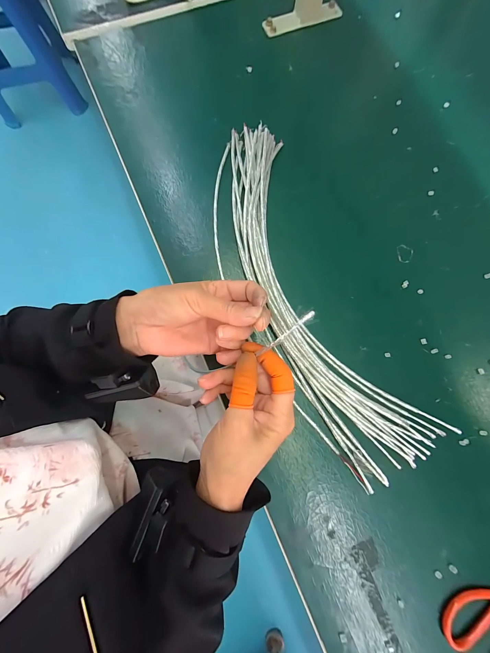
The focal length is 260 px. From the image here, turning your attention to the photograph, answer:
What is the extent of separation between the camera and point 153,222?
34.2 centimetres

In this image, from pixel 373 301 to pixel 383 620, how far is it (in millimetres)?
340

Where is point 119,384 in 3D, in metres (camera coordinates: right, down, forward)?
(-0.122, 0.057, 0.253)

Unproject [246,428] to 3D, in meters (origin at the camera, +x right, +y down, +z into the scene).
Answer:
(0.001, 0.080, 0.203)

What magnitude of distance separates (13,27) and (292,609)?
2.629 m

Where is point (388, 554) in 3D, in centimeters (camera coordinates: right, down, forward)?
(15.2, 24.2, 27.7)

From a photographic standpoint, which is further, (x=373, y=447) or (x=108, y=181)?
(x=108, y=181)

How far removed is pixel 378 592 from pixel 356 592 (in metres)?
0.024

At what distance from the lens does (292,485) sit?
0.940 ft

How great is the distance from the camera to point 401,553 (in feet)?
0.916

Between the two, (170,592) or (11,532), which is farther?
(170,592)

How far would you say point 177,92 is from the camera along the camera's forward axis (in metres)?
0.387

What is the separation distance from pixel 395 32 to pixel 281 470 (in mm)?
658

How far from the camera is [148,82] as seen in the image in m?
0.387

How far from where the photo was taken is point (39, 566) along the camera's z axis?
15.3 cm

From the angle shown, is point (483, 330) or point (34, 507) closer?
point (34, 507)

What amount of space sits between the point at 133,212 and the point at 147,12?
164.4 cm

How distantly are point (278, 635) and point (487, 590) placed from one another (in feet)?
3.280

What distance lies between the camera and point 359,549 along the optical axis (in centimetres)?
27.8

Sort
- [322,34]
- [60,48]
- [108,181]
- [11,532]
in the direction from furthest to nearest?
1. [108,181]
2. [60,48]
3. [322,34]
4. [11,532]

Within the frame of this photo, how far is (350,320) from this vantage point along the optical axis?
32.7 centimetres

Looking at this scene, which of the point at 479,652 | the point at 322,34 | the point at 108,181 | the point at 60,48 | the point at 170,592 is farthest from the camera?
the point at 108,181

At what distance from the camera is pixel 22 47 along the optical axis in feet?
4.019
